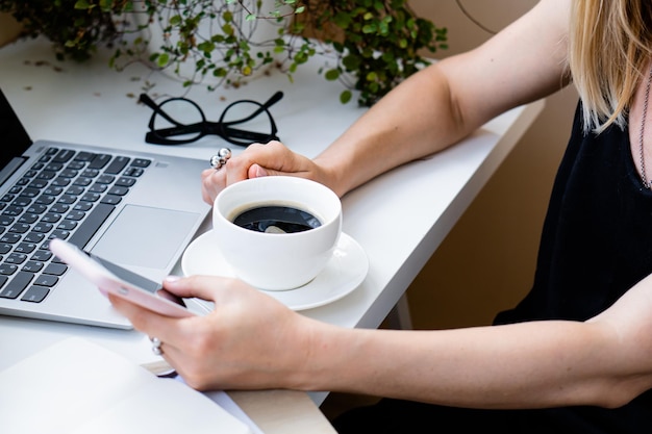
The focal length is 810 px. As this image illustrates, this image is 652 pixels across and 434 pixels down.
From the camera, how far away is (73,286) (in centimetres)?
70

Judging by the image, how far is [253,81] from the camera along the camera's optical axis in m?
1.13

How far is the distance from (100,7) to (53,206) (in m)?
0.37

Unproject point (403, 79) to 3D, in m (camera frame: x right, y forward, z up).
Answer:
(0.11, 1.10, 0.19)

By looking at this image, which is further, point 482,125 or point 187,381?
point 482,125

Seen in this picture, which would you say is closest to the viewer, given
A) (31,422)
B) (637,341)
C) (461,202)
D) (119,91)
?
(31,422)

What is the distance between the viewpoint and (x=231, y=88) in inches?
43.7

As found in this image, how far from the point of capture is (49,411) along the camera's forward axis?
1.83ft

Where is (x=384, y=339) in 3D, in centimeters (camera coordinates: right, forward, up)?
(5, 63, -10)

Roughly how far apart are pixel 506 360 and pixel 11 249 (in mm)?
443

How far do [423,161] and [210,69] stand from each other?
0.31 m

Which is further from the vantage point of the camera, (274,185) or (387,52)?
(387,52)

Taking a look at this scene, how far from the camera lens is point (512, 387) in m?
0.65

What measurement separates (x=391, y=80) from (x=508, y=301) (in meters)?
0.68

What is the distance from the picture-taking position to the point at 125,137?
3.20 ft

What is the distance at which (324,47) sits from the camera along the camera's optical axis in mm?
1264

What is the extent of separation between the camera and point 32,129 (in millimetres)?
980

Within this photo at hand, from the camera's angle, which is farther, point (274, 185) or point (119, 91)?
point (119, 91)

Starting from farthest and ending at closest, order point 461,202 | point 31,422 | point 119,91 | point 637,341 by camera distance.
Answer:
point 119,91
point 461,202
point 637,341
point 31,422

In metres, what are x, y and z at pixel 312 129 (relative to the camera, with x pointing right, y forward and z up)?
(-0.02, 1.01, 0.11)

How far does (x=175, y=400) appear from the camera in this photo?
1.88 feet

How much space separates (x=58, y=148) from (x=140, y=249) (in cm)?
22

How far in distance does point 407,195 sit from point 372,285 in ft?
0.58
